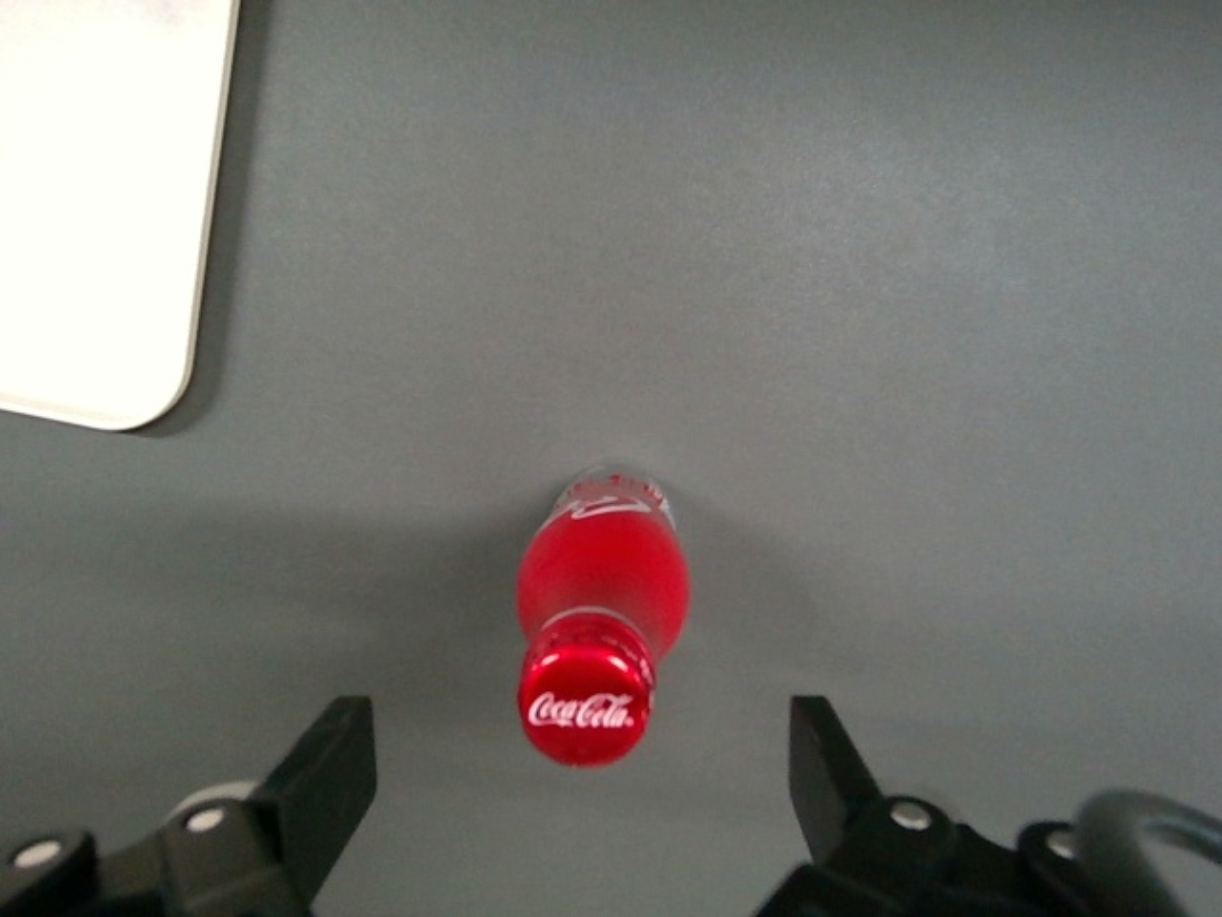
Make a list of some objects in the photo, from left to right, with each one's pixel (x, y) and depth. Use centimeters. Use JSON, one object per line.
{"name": "white tray", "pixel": [111, 115], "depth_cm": 30.0}
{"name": "red Coca-Cola bottle", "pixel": [604, 589], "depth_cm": 16.2}

